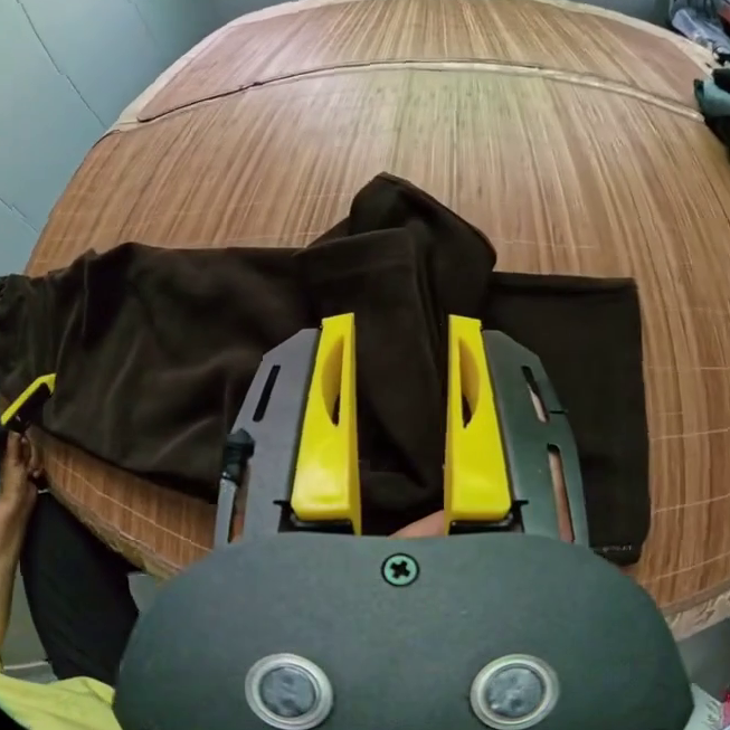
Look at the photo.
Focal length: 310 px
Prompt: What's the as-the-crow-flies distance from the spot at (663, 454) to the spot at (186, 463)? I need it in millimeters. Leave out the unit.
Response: 505

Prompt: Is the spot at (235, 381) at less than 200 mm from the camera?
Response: no

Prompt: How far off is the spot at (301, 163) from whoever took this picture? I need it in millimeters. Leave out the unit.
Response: 404

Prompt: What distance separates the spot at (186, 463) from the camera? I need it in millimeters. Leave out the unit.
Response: 309

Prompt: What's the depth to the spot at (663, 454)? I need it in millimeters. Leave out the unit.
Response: 222

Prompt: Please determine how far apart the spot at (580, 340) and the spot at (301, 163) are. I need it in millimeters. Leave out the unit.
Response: 444

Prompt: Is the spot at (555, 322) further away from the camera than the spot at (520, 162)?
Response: no

